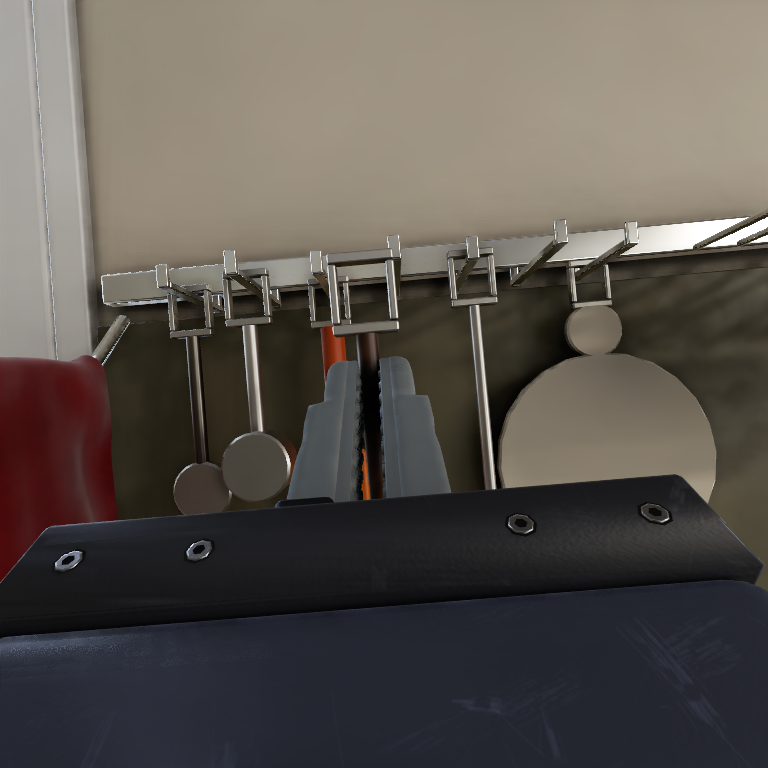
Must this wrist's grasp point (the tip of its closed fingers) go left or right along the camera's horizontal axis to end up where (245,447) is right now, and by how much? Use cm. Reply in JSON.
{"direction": "left", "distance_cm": 6.6}

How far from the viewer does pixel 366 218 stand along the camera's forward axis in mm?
312

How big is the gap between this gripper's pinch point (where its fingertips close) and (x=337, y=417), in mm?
42

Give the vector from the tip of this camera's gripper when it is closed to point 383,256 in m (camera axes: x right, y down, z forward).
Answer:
(0.005, -0.045, -0.004)

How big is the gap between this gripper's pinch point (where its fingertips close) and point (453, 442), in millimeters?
152

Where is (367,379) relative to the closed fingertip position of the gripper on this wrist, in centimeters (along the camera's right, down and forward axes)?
(-0.1, -0.1, -0.5)

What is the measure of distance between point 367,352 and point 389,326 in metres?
0.012

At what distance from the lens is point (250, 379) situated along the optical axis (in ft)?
0.768

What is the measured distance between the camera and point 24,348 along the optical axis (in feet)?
0.996

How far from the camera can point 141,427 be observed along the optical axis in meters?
0.307

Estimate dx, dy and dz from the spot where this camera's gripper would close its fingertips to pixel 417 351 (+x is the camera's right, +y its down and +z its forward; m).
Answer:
(0.028, -0.022, 0.139)

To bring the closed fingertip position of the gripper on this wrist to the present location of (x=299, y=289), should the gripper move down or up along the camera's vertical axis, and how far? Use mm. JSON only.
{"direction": "up", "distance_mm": 64}

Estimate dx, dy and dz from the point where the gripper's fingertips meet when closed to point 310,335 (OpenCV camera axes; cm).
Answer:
(-4.6, -3.3, 14.1)

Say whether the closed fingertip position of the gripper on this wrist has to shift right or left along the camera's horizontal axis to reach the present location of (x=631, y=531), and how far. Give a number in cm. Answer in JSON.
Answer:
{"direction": "right", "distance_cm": 4.2}

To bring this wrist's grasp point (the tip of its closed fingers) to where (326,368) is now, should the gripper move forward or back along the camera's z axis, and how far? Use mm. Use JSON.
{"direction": "forward", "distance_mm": 98}

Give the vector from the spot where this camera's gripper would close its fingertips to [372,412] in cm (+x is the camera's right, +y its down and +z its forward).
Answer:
(0.1, 1.1, -0.6)

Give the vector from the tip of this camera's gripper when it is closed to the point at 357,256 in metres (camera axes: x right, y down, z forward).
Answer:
(-0.005, -0.045, -0.004)

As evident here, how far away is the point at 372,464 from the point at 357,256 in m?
0.075

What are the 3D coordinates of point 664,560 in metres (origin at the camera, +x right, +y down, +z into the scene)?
(0.039, 0.024, 0.062)
